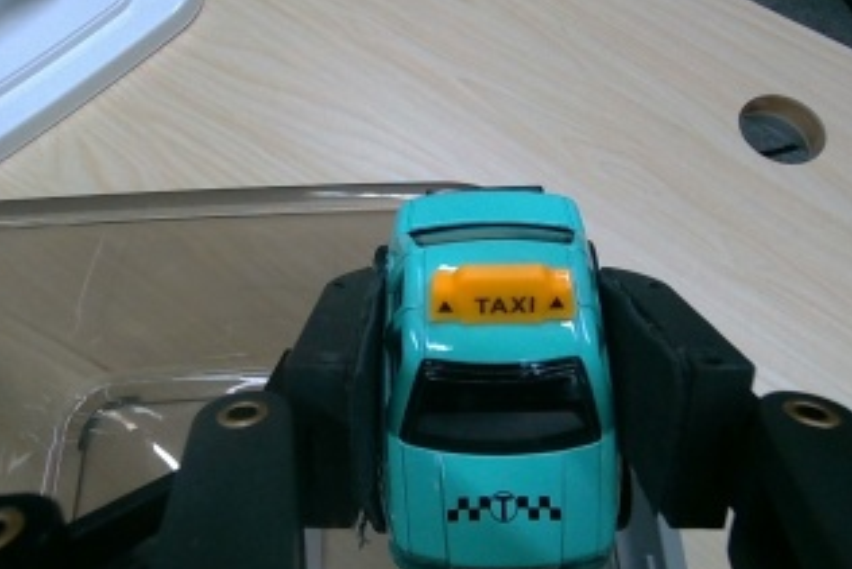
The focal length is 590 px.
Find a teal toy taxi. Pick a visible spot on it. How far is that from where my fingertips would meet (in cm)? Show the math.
Where the fingertips would meet: at (487, 308), depth ≈ 11.2 cm
Teal toy taxi: at (497, 397), depth ≈ 7.8 cm
Ahead = object depth - fingertip depth = 7.8 - 11.2 = -3.4 cm
Right of the fingertips ≈ -0.1 cm
Down from the fingertips ≈ 1.0 cm
Total distance = sqrt(ahead^2 + right^2 + down^2) = sqrt((-3.4)^2 + (-0.1)^2 + 1.0^2) = 3.5 cm
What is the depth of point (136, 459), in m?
0.267
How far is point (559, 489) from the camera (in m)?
0.076
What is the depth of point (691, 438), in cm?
6.9
